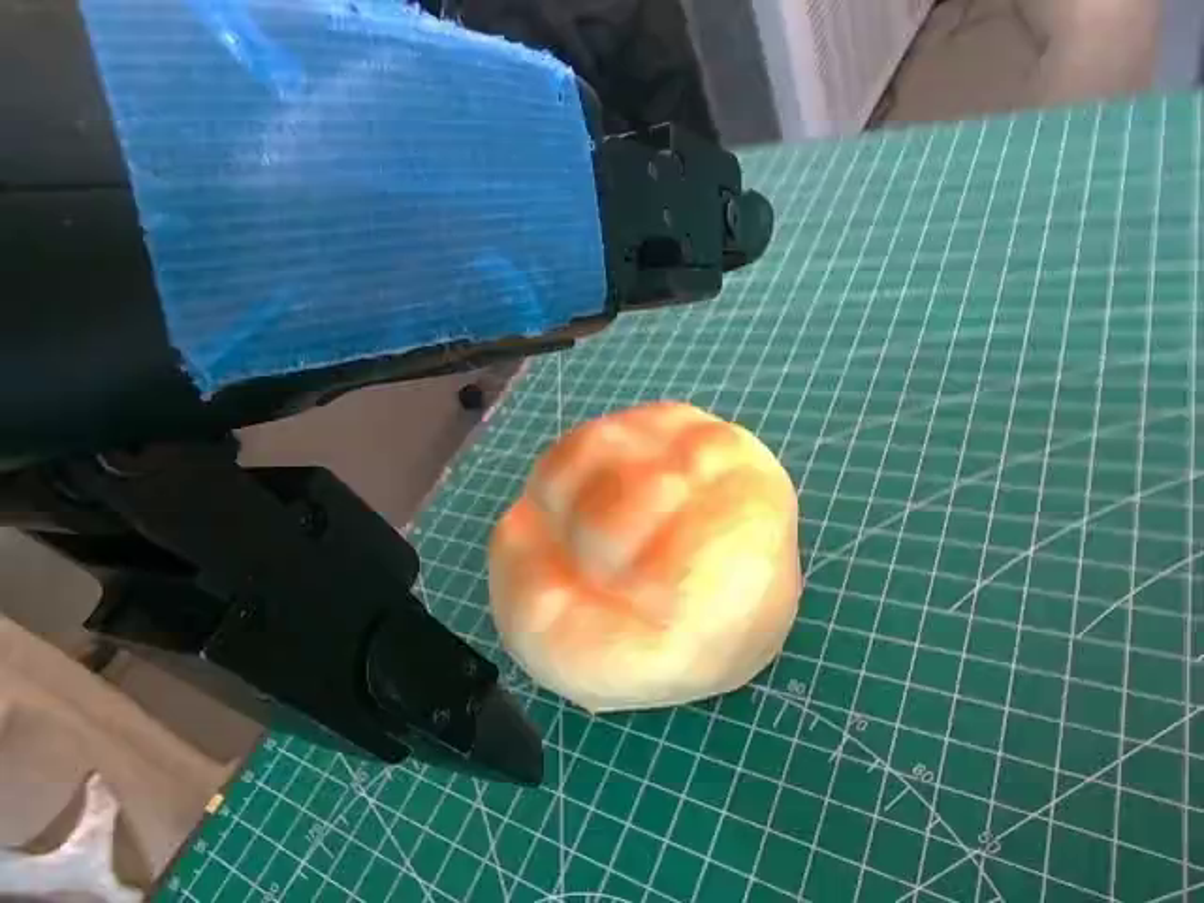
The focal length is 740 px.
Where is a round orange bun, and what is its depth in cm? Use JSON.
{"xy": [644, 554], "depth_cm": 15.9}
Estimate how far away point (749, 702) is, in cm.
17.1
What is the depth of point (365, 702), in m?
0.088
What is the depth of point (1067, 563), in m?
0.166
